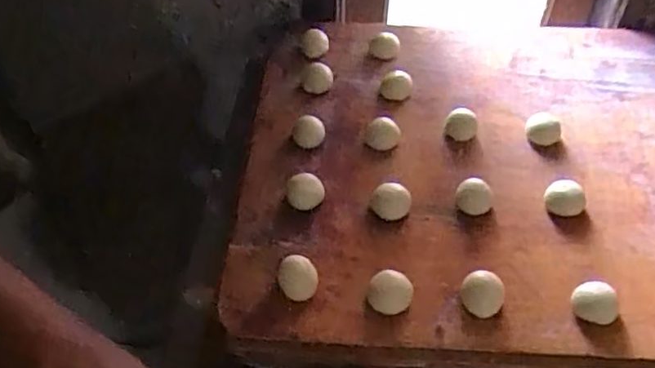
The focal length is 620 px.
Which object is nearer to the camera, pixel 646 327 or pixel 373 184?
pixel 646 327

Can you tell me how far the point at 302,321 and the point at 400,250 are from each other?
0.106 m

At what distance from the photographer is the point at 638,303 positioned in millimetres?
504

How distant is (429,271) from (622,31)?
0.459 meters

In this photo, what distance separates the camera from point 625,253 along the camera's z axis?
1.745 feet

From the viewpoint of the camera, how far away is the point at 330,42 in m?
0.708

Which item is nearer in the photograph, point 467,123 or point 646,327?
point 646,327

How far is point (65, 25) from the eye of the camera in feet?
1.685

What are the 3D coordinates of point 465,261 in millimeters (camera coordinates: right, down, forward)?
(117, 66, 527)

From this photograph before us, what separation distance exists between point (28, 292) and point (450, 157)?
1.281ft

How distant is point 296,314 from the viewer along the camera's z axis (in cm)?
49.4

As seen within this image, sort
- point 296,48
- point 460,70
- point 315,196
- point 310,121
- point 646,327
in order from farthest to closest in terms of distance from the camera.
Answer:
point 296,48 → point 460,70 → point 310,121 → point 315,196 → point 646,327

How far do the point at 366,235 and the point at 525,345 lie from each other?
156 millimetres

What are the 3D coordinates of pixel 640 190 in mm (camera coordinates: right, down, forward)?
(289, 6, 574)

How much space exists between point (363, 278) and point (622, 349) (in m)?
0.204

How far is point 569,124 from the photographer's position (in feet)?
2.074

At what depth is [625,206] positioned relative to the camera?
0.561 m

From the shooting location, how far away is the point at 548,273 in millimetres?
520

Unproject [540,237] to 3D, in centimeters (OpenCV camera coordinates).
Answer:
(18.6, 4.7, 54.5)

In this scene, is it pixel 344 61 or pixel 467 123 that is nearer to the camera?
pixel 467 123

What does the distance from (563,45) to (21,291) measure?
0.633 m

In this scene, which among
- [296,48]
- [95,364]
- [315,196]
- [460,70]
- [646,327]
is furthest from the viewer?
[296,48]

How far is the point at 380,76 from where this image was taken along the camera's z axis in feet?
2.235
